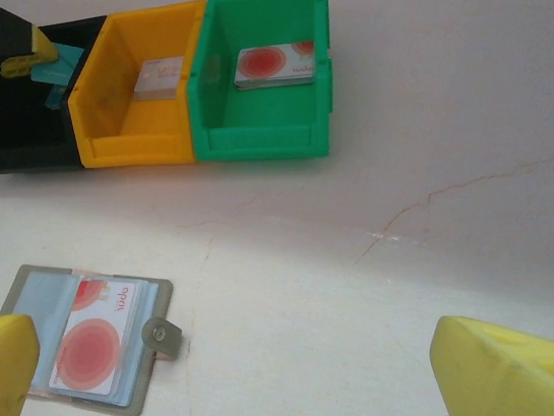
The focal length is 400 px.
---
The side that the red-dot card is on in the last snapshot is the left.
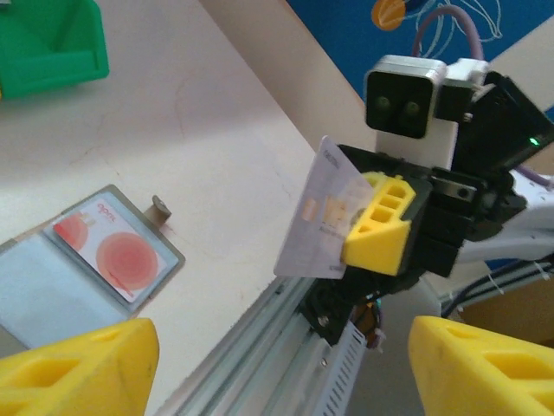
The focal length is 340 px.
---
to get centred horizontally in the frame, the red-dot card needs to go right.
